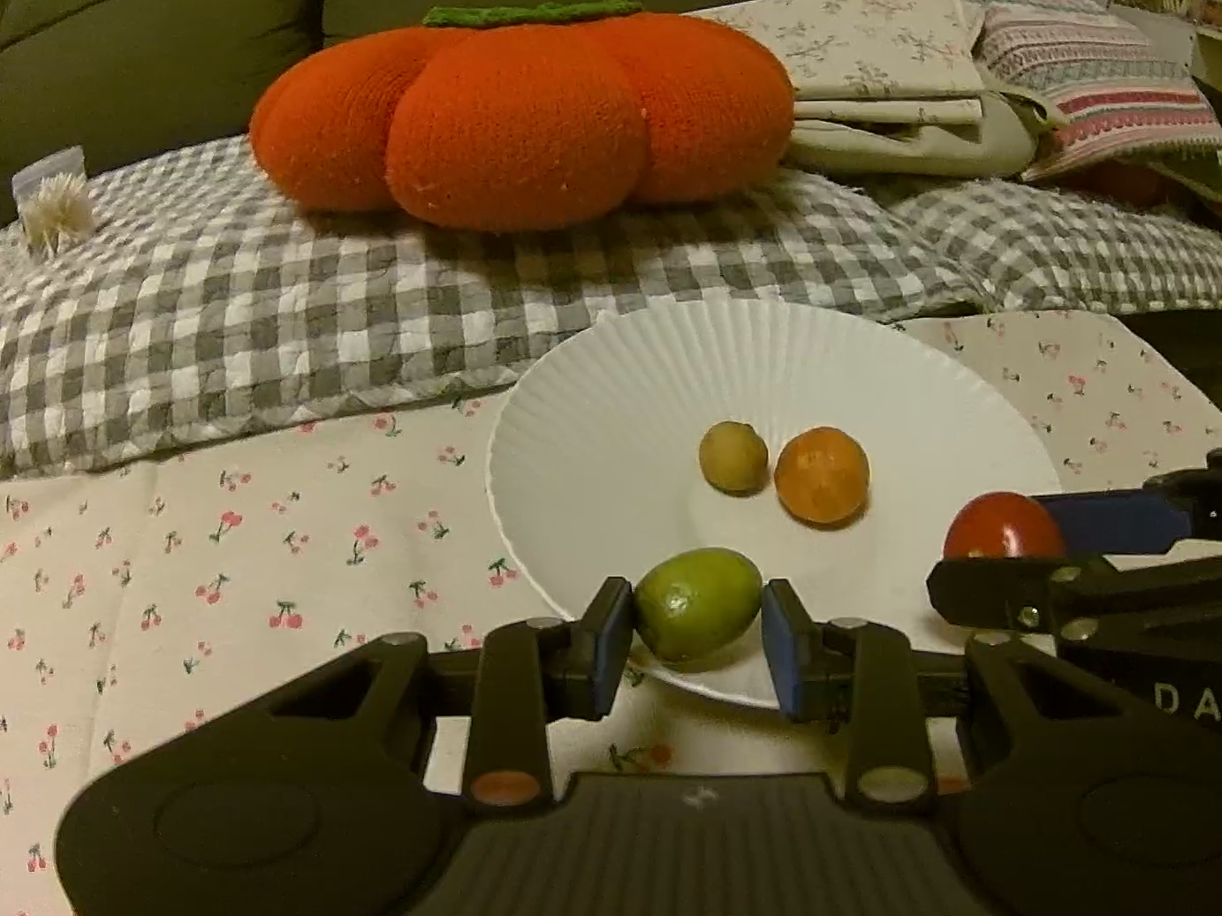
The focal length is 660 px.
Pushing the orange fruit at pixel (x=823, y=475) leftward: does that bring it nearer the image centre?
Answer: Yes
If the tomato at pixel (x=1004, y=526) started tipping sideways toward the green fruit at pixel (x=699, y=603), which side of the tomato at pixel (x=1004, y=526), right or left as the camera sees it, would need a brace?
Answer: Left
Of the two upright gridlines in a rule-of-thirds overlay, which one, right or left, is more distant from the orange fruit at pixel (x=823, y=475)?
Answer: Left
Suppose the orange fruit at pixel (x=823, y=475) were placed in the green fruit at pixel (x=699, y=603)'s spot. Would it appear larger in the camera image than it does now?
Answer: Yes
